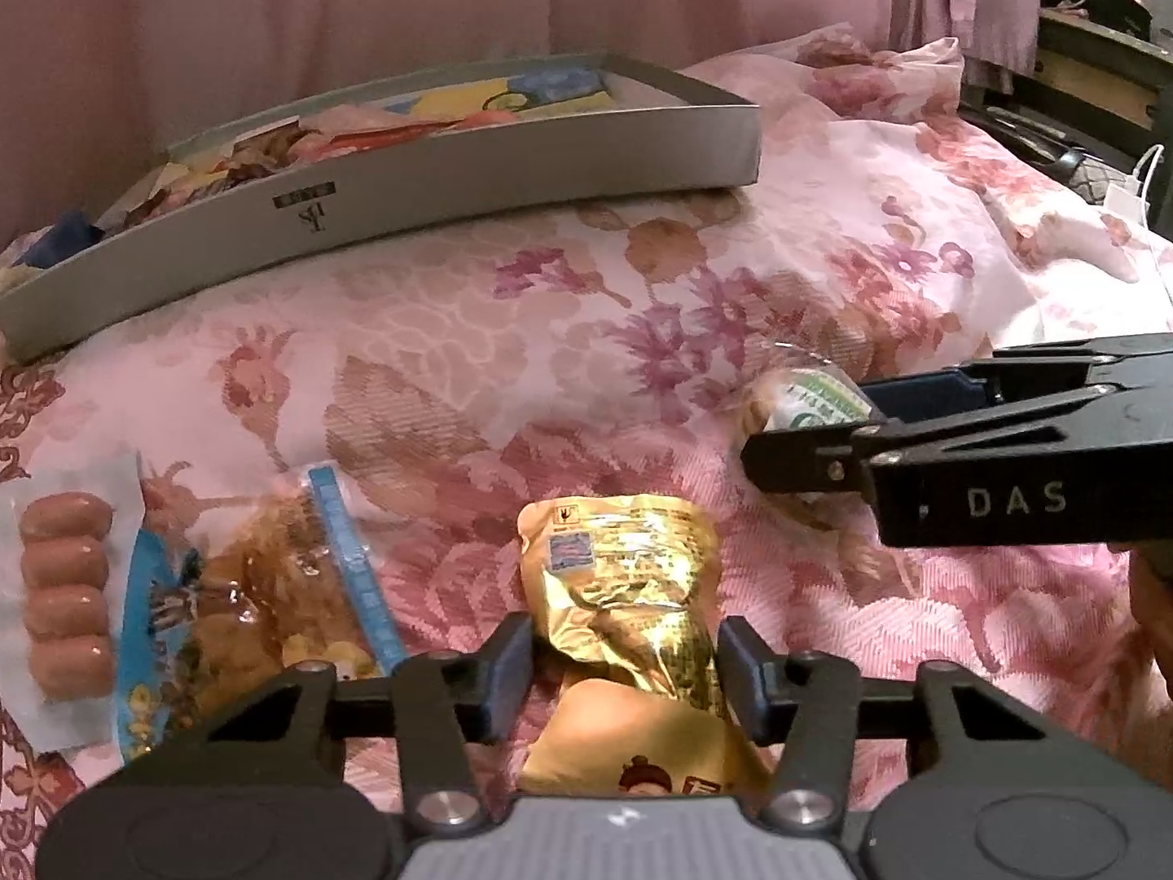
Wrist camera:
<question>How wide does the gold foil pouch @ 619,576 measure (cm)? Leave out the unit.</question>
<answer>4.4</answer>
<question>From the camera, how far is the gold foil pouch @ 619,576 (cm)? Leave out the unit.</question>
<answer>14.4</answer>
